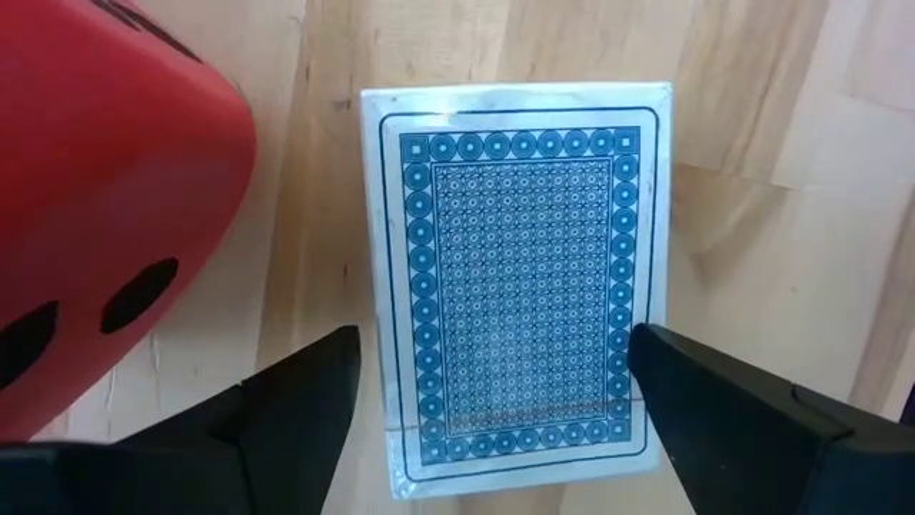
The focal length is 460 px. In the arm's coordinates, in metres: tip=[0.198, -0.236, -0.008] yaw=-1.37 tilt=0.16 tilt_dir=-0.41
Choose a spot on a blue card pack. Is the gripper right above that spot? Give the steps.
Blue card pack: at (516, 279)
Spot straight below the gripper: (504, 342)
Gap right in the picture ≈ 0.001 m
Gap up in the picture ≈ 0.018 m
Picture right, in the arm's axes = (cos(yaw), sin(yaw)) = (cos(-1.37), sin(-1.37)) = (0.199, -0.980)
Picture up, in the arm's axes = (-sin(yaw), cos(yaw)) = (0.980, 0.199)
Move = gap right × picture right + gap up × picture up = 0.001 × (0.199, -0.980) + 0.018 × (0.980, 0.199) = (0.018, 0.003) m
New position = tip + move = (0.198, -0.236) + (0.018, 0.003) = (0.216, -0.233) m
Length of the move = √(0.018² + 0.003²) = 0.018 m
Lined up (within 0.02 m)? 0.018 < 0.02, so yes
